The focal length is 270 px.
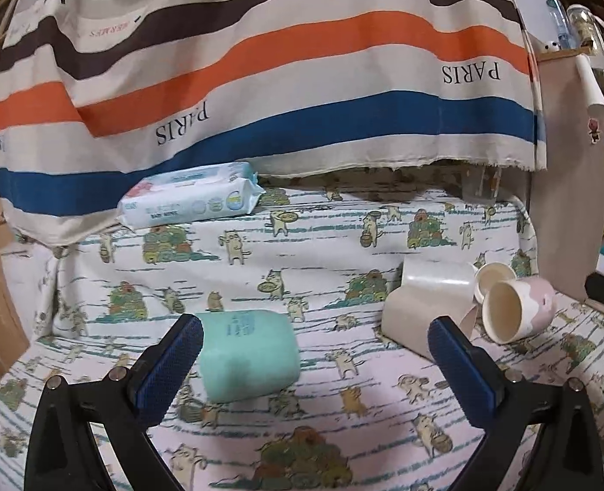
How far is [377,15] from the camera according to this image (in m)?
0.279

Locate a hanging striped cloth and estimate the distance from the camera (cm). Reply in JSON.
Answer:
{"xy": [272, 57], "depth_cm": 33.2}

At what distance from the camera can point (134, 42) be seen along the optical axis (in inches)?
10.40

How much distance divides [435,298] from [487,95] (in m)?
0.344

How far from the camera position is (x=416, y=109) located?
1.056ft

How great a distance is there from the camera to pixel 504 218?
1.429 ft

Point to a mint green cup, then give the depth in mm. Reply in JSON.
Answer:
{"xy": [248, 353], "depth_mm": 210}

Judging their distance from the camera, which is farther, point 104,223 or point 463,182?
point 463,182

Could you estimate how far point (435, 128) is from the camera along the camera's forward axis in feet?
1.144

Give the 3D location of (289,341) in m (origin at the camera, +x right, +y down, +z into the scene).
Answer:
(-0.012, 0.086, 0.229)

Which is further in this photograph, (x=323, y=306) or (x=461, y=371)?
(x=323, y=306)

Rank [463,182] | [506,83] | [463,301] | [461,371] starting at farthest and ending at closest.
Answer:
[463,182], [506,83], [463,301], [461,371]

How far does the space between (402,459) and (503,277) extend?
327 mm

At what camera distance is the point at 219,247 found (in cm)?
36.0

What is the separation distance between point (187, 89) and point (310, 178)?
286 mm

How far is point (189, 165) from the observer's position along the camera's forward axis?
417mm

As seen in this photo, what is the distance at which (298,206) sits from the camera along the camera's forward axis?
1.361ft

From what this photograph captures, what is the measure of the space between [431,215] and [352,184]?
166mm

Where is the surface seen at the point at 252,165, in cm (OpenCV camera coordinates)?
(-8.3, -13.3, 42.8)
